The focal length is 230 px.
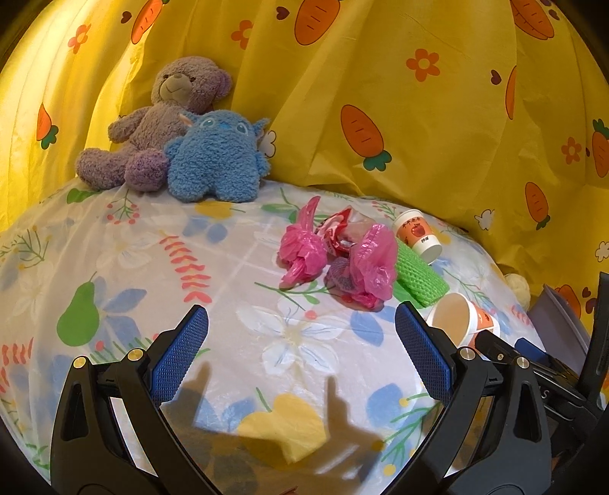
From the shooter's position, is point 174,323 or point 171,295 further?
point 171,295

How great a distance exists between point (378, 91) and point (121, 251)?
21.27 inches

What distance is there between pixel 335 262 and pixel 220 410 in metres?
0.19

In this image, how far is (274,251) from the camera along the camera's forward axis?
304mm

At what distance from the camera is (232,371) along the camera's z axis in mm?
159

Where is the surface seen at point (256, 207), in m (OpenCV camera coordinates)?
(-0.075, -0.059, 0.381)

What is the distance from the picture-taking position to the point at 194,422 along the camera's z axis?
114mm

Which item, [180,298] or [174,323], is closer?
[174,323]

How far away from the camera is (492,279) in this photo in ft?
1.14

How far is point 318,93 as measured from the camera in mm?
339

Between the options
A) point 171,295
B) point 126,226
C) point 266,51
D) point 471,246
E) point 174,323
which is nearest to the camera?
point 174,323

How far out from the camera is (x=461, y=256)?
0.39 metres

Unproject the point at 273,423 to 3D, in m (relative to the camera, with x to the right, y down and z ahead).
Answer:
(-0.020, 0.131, 0.129)

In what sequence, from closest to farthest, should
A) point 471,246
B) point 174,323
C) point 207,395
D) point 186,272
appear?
point 207,395, point 174,323, point 186,272, point 471,246

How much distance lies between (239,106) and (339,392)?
51.3 centimetres

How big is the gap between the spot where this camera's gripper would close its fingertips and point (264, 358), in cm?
8.4

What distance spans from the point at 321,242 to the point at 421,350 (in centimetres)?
19.1

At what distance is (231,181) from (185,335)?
1.065 ft

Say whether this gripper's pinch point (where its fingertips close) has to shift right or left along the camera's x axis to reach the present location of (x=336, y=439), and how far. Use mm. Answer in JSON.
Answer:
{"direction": "right", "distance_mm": 26}

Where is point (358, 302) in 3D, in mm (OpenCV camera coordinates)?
(67, 69, 258)

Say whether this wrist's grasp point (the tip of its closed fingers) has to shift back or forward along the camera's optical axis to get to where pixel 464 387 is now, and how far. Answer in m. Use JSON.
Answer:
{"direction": "back", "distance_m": 0.082}

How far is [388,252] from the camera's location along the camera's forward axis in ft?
0.72

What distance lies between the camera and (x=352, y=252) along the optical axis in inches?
8.75

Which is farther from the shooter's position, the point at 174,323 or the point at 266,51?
the point at 266,51

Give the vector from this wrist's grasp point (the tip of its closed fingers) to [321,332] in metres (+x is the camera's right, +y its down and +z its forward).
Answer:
(0.019, 0.052, 0.082)

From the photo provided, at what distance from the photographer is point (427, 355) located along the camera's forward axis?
0.07 m

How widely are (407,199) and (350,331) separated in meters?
0.39
